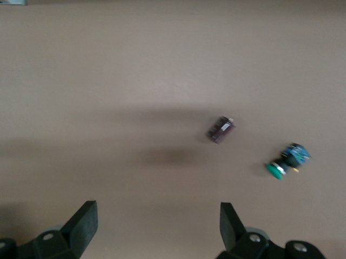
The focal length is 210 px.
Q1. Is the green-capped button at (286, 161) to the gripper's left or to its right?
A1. right

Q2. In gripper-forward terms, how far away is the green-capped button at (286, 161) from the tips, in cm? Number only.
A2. 25

